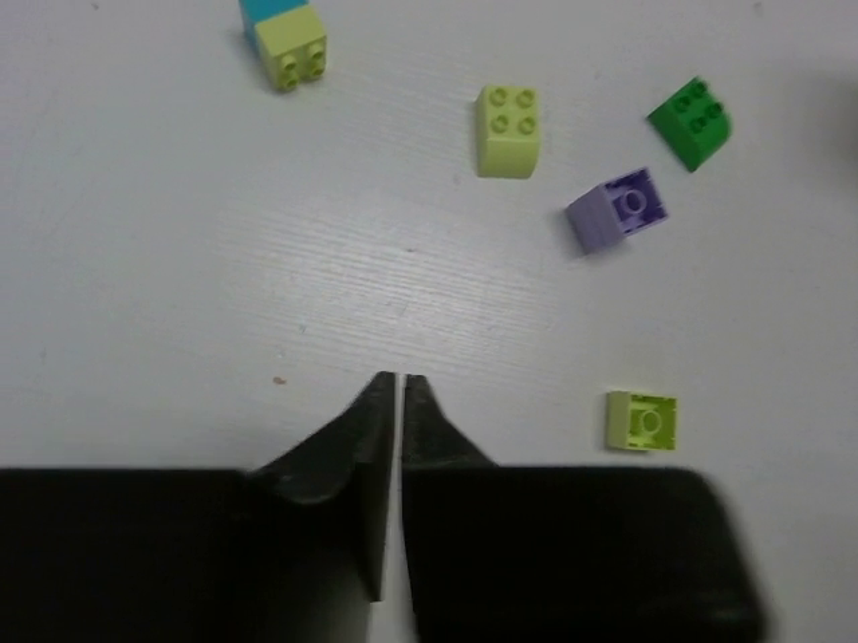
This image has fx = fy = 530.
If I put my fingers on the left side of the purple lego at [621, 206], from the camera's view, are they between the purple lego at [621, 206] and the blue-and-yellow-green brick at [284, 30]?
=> yes
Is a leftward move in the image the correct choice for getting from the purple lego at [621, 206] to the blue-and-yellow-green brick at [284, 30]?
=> yes
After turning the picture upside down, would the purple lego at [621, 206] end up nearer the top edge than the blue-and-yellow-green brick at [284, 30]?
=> yes
